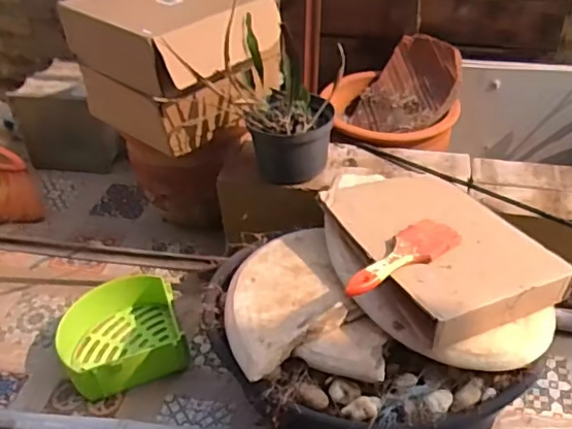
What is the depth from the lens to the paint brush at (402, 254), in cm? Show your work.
Opposite edges: (344, 290), (458, 233)
Actual size parallel to the image plane ~ 16.4 cm
Apparent size = sqrt((458 - 344)**2 + (290 - 233)**2) = 127 px
Focal length ~ 590 px
Distance = focal length * actual size / apparent size = 590 * 16.4 / 127 = 76.2 cm
